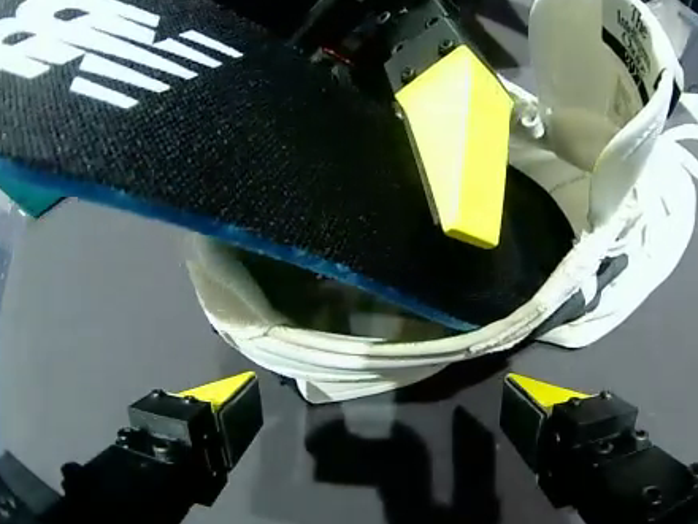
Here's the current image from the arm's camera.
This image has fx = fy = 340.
Input: Could you estimate how far the surface at (594,315) is from the camera?
A) 3 inches
B) 6 inches
Output: B)
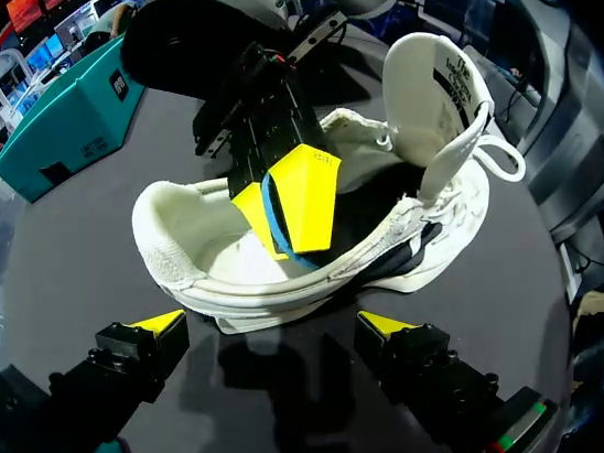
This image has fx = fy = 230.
Input: Could you estimate how far the surface at (112,89) is from the camera?
A) 9 inches
B) 17 inches
C) 32 inches
D) 5 inches
Output: A)
